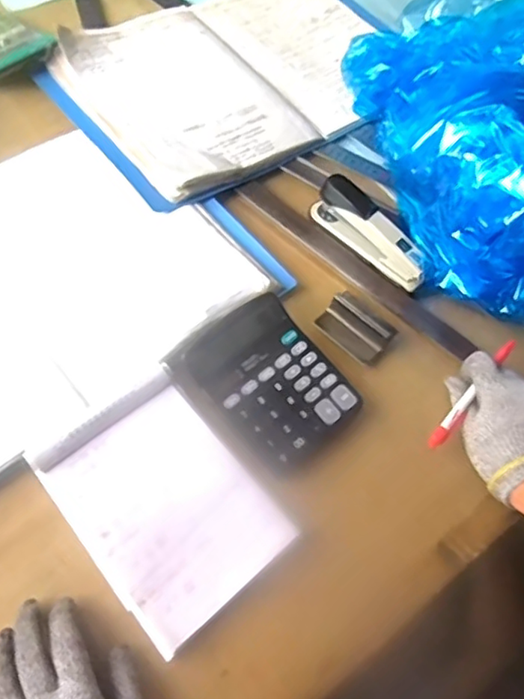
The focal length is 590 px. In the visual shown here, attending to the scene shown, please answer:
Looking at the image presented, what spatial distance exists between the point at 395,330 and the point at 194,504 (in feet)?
0.91

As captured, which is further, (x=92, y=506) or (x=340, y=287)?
(x=340, y=287)

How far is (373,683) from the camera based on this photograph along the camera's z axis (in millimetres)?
788

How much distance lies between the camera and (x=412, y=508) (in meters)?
0.54

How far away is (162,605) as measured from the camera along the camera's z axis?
18.28 inches

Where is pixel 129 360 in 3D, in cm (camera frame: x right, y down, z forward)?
(-12.7, 1.0, 55.8)

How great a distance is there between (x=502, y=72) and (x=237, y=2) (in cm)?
47.7

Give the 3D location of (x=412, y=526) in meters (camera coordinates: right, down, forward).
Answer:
(0.134, 0.158, 0.533)

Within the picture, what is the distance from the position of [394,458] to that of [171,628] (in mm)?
248

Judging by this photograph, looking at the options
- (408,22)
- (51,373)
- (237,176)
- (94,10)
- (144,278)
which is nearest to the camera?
(51,373)

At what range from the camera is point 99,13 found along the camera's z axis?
0.86 m

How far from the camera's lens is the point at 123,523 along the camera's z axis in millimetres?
489

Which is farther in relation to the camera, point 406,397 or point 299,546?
point 406,397

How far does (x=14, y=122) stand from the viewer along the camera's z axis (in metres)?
0.74

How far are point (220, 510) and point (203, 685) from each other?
0.13 m

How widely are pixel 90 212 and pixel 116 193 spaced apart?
37 mm

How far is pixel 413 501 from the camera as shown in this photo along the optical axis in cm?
54.4

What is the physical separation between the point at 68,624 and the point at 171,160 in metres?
0.49

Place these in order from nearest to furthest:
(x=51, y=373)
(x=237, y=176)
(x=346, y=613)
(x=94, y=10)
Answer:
(x=346, y=613) < (x=51, y=373) < (x=237, y=176) < (x=94, y=10)

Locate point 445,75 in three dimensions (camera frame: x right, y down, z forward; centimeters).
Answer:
(19.7, -29.4, 63.5)

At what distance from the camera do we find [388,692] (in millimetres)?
769

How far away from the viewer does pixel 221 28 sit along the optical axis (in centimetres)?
84.8

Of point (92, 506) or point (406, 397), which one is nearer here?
point (92, 506)
